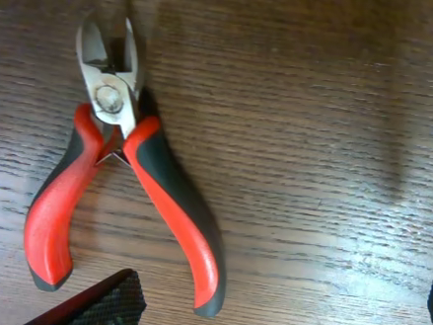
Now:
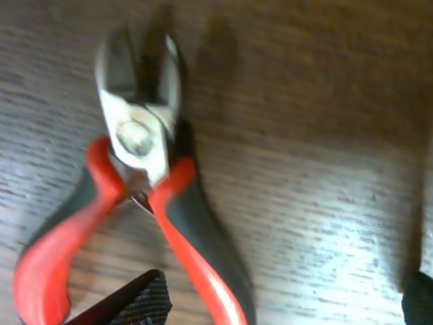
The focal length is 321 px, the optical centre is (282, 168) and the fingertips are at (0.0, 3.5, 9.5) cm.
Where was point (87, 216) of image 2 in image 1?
[77, 169]
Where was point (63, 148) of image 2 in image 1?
[58, 120]
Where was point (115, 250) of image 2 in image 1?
[106, 207]
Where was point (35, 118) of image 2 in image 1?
[34, 96]
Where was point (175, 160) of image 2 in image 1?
[142, 118]
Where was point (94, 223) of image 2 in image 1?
[84, 176]
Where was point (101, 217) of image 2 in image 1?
[88, 172]
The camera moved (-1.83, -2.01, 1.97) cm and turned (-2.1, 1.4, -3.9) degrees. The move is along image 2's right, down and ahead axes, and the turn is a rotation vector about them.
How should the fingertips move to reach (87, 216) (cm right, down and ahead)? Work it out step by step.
In image 1: (77, 169)
Lens distortion: small
Without the rotation = (77, 169) rotated by (2.1, -1.4, 3.9) degrees = (66, 143)
Shift in y = 143 - 216 = -73 px
Pixels from centre = 143 - 168 = -25 px
Depth = (focal length * move down - pixels from centre * move ahead) / shift = (321 * (-2.01) - (-25) * 1.97) / (-73) = (-645.21 - (-49.25)) / (-73) = -595.96 / (-73) = 8.2 cm
Right of the camera = (x - centre x) * depth / focal length = (87 - 282) * 8.2 / 321 = -5.0 cm
Down from the camera = (y - centre y) * depth / focal length = (216 - 168) * 8.2 / 321 = 1.2 cm
Offset = (right, down, depth) - fingertips = (-5.0, 1.2, 8.2) - (0.0, 3.5, 9.5) = (-5.0, -2.3, -1.3) cm
Between the fingers? no
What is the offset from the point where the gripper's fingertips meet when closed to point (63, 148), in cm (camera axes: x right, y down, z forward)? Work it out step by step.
In image 1: (58, 120)
Lens distortion: small
Without the rotation = (58, 120) rotated by (2.1, -1.4, 3.9) degrees = (49, 91)
Shift in y = 91 - 148 = -57 px
Pixels from centre = 91 - 168 = -77 px
Depth = (focal length * move down - pixels from centre * move ahead) / shift = (321 * (-2.01) - (-77) * 1.97) / (-57) = (-645.21 - (-151.69)) / (-57) = -493.52 / (-57) = 8.7 cm
Right of the camera = (x - centre x) * depth / focal length = (63 - 282) * 8.7 / 321 = -5.9 cm
Down from the camera = (y - centre y) * depth / focal length = (148 - 168) * 8.7 / 321 = -0.5 cm
Offset = (right, down, depth) - fingertips = (-5.9, -0.5, 8.7) - (0.0, 3.5, 9.5) = (-5.9, -4.0, -0.8) cm
Between the fingers? no
